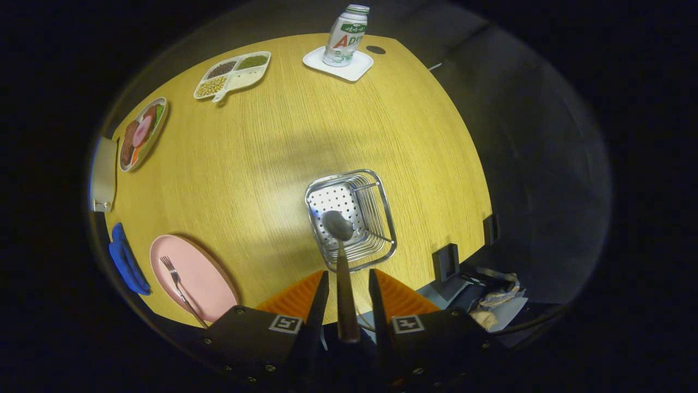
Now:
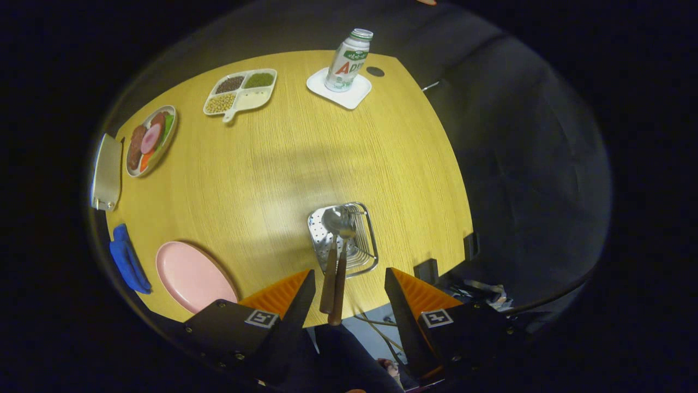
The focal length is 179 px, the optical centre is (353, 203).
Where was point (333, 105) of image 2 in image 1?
[333, 78]
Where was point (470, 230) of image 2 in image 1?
[489, 212]
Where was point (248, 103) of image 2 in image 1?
[240, 82]
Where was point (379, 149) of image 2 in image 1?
[387, 120]
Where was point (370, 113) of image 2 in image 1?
[374, 85]
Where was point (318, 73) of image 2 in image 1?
[314, 51]
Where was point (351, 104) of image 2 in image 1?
[353, 77]
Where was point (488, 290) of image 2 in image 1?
[501, 278]
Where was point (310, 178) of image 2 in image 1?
[310, 153]
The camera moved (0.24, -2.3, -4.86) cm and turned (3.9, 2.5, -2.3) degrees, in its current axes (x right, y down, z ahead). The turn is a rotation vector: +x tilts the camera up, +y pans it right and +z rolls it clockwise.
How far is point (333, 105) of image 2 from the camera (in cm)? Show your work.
Same point in image 1: (333, 78)
Lens distortion: too large to triangulate
Depth by eye ~ 34.7 cm
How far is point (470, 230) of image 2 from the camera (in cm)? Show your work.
Same point in image 1: (489, 212)
Lens distortion: too large to triangulate
Depth by eye ~ 44.2 cm
